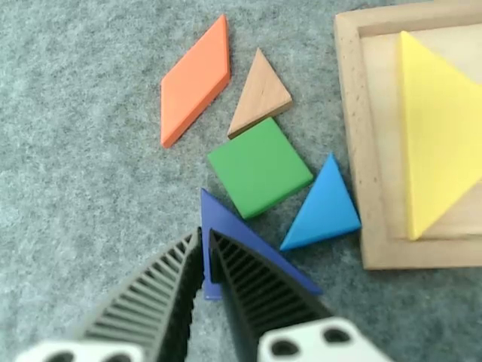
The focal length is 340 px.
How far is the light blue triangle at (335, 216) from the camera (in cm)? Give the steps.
Actual size ≈ 2.2 cm
Edges: (305, 201), (357, 228)
Size in pixels = √((357 - 305)² + (228 - 201)²) = 59 px
Depth = focal length × actual size / size in pixels = 340 × 2.2 / 59 = 12.7 cm
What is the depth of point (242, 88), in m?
0.172
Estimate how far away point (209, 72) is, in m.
0.170
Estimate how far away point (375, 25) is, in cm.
15.3
